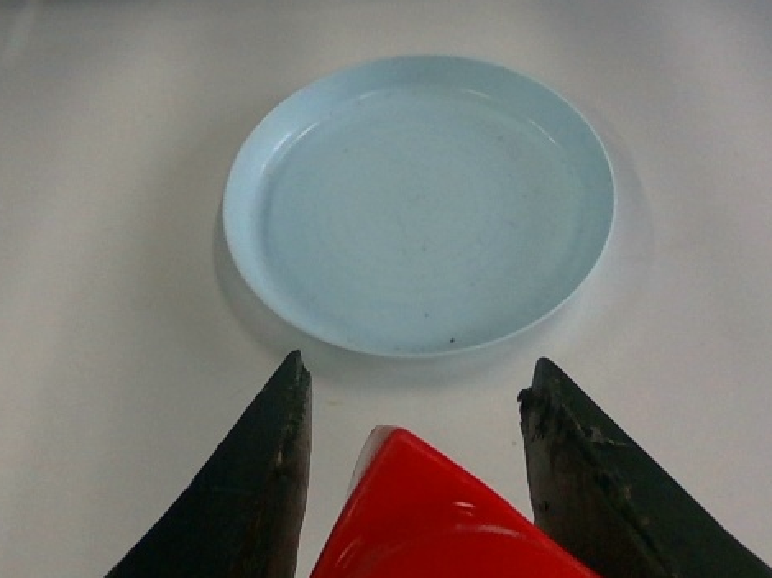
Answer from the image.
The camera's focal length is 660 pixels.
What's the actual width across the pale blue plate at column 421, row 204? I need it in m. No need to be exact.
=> Roughly 0.19 metres
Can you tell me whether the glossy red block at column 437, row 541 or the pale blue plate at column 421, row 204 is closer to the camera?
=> The glossy red block
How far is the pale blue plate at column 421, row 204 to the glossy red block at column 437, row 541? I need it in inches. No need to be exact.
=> Roughly 11 inches
